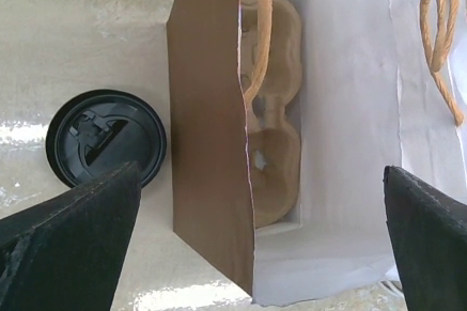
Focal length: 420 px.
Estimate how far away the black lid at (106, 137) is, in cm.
33.8
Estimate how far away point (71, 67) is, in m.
0.39
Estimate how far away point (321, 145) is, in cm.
35.5
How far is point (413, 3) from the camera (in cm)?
24.3
